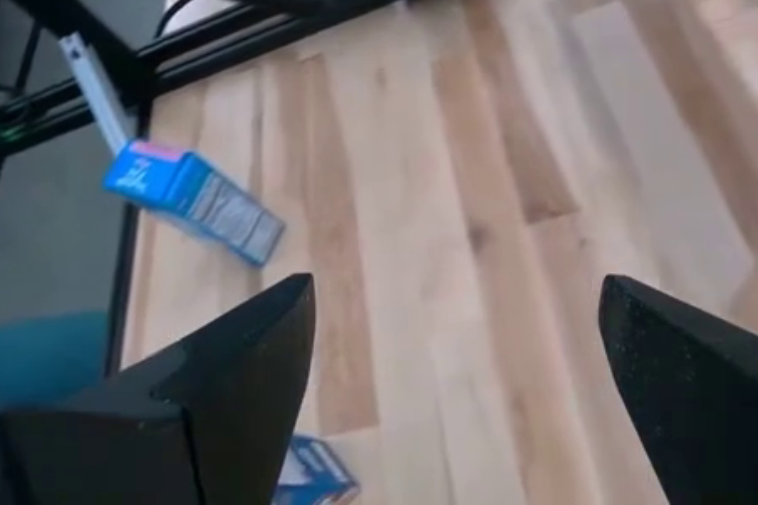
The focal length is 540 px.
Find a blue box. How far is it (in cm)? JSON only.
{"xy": [160, 177], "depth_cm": 37.3}
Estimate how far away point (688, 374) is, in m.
0.076
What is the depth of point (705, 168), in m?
0.381
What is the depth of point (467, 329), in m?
0.383
